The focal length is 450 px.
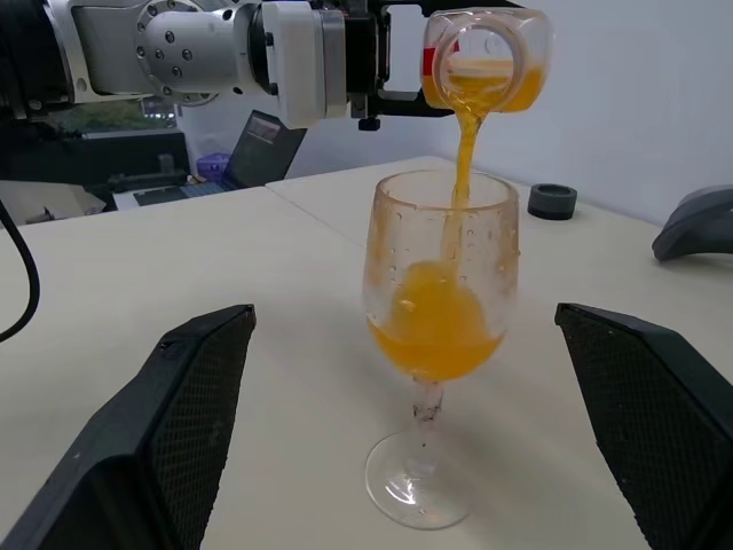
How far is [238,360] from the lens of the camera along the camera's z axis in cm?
9.1

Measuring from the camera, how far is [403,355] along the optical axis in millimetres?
206

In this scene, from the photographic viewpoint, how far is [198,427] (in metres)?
0.07

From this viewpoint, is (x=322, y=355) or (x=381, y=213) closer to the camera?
(x=381, y=213)

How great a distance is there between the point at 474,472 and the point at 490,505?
0.070 feet

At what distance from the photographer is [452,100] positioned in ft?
0.63

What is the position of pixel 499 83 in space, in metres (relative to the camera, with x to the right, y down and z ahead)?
(0.056, -0.079, 0.185)

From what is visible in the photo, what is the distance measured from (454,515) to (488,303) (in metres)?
0.12

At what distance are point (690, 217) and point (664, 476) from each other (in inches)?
19.84

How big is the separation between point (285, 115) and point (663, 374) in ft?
0.61

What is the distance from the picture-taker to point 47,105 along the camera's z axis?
0.25m

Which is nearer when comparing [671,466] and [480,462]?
[671,466]

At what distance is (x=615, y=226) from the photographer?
611mm

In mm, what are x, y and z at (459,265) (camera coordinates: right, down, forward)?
(39, -4, 181)

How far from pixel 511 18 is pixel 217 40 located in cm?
15.9

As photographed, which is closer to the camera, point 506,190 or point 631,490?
point 631,490

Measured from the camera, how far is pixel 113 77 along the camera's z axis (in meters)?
0.26

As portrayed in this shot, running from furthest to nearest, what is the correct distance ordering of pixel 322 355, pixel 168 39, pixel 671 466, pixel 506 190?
pixel 322 355 > pixel 168 39 > pixel 506 190 > pixel 671 466

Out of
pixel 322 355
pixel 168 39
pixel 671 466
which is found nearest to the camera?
pixel 671 466

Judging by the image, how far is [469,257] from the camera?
0.18 meters

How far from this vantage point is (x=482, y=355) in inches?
8.08

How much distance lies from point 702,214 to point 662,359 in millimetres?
502

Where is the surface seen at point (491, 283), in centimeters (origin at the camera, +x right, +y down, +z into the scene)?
(5.3, 0.4, 18.9)
